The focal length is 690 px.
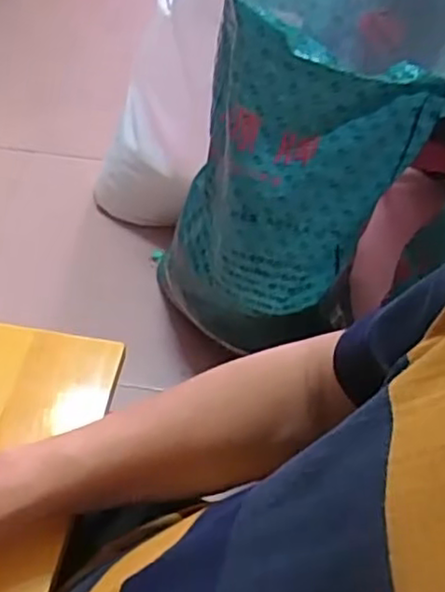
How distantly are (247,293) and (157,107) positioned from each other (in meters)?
0.434

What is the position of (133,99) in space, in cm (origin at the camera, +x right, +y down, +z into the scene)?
(-15.6, -34.5, 120.1)

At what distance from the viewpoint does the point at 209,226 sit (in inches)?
40.46

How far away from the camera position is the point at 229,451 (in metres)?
0.432

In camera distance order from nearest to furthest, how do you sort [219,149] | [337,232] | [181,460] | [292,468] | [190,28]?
[292,468], [181,460], [337,232], [219,149], [190,28]

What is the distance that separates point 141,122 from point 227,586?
1028 mm

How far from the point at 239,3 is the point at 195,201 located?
39.1 centimetres

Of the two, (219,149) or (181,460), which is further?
(219,149)

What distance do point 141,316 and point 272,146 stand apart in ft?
2.023

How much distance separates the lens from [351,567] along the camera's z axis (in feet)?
0.850

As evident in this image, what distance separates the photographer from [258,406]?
1.431 feet

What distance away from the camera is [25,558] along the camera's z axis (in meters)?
0.421

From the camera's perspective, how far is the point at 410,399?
0.295m

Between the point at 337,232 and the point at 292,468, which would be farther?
the point at 337,232

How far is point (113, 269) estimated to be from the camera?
1.298 m

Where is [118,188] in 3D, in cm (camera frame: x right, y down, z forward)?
(-21.3, -21.8, 139.2)

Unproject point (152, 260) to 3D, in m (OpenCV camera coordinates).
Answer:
(-0.134, -0.068, 1.309)

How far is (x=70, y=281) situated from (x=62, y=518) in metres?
0.885

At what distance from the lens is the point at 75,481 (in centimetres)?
41.7

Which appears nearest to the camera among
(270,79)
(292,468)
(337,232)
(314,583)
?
(314,583)

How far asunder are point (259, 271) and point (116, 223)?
515 mm

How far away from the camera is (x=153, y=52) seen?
1153mm

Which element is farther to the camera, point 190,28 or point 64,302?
point 64,302
